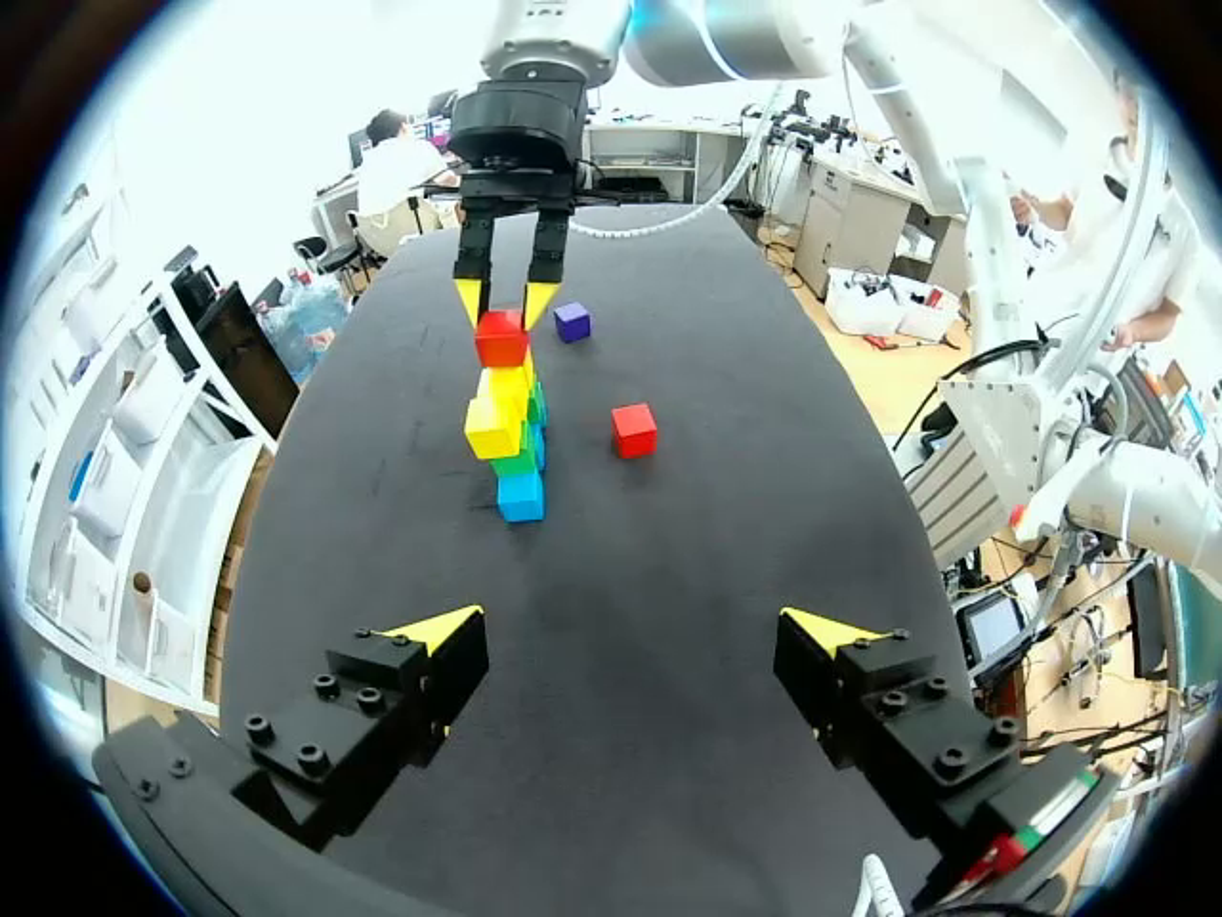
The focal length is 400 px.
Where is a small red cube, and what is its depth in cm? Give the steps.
Location: (634, 425)
Edges: (632, 406), (638, 456)
Span in pixels = sqrt((638 - 632)^2 + (456 - 406)^2) = 50 px
Real span: about 4.1 cm
Distance from the camera = focal length * real span / span in pixels = 400 * 4.1 / 50 = 32.8 cm
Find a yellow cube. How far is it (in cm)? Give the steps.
Location: (493, 434)
Edges: (493, 398), (493, 457)
Span in pixels = 457 - 398 = 59 px
Real span: about 4.0 cm
Distance from the camera = focal length * real span / span in pixels = 400 * 4.0 / 59 = 27.1 cm
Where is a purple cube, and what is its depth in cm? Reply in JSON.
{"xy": [569, 316], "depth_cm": 41.3}
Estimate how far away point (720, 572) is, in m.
0.286
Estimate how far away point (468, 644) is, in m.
0.091
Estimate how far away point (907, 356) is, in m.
1.677
